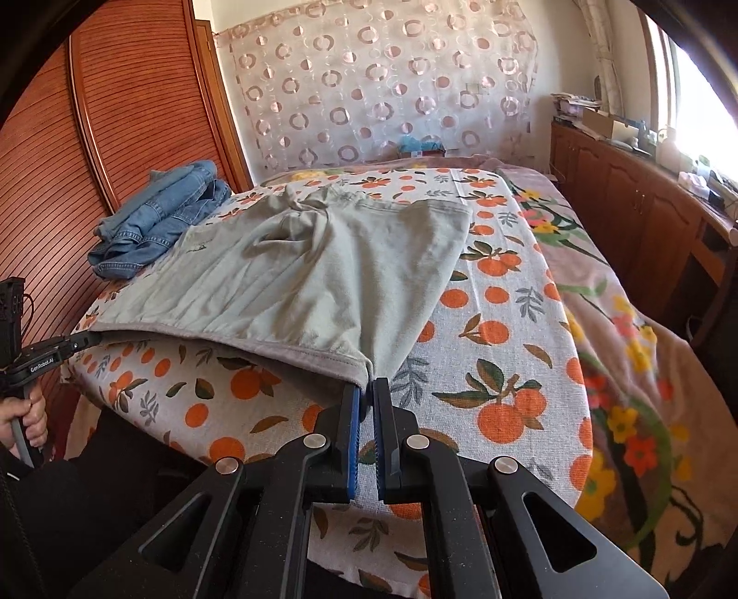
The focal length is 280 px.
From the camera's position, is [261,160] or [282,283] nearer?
[282,283]

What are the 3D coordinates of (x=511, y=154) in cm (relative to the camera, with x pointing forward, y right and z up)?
(163.5, 105.0, 116.4)

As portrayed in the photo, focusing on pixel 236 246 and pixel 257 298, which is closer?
pixel 257 298

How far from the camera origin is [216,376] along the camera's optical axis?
18.1 centimetres

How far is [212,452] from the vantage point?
0.449ft

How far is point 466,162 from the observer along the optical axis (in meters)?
1.176

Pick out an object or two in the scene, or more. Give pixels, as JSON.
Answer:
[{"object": "wooden cabinet", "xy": [637, 208]}, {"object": "floral blanket", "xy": [623, 369]}]

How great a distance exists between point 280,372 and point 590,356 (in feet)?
1.640

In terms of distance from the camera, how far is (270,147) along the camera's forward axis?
6.366ft

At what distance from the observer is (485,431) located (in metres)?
0.125

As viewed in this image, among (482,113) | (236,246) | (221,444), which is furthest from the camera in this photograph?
(482,113)

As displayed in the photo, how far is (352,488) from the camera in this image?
6.5 cm

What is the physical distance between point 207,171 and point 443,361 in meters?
0.571

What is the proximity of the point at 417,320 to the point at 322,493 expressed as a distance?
0.432 ft

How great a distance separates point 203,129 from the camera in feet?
3.229

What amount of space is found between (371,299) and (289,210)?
0.223m

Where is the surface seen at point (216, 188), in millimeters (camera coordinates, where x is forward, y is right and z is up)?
(472, -302, 251)

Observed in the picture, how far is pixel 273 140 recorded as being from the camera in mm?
1897
